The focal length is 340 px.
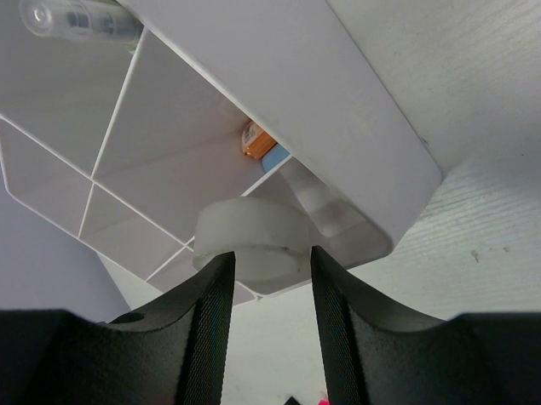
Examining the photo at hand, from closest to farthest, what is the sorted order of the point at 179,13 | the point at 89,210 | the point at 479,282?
the point at 179,13, the point at 479,282, the point at 89,210

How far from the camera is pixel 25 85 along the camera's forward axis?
0.479ft

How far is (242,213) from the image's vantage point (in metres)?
0.14

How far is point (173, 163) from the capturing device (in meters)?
0.18

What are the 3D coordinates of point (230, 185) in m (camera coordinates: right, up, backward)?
(-0.024, 0.010, -0.201)

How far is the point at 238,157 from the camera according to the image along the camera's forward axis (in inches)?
8.35

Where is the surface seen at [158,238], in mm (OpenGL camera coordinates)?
(-87, -28, -261)

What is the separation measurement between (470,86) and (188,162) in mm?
143

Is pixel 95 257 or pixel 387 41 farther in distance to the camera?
pixel 95 257

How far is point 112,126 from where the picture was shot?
0.418ft

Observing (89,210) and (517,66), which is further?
(89,210)

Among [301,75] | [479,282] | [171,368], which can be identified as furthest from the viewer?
[479,282]

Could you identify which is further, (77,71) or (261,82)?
(77,71)

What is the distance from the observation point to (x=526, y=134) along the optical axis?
13.7 cm

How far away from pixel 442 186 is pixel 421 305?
82 mm

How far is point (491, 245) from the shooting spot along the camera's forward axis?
0.16 metres

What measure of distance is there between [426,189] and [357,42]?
8.2cm

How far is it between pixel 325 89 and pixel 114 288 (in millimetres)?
691

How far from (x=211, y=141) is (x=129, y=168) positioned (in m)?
0.05

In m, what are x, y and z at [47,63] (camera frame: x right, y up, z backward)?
(-0.094, 0.058, -0.142)

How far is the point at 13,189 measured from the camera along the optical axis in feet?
0.71

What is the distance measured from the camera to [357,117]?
13.3cm

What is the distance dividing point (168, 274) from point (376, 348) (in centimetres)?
22.3
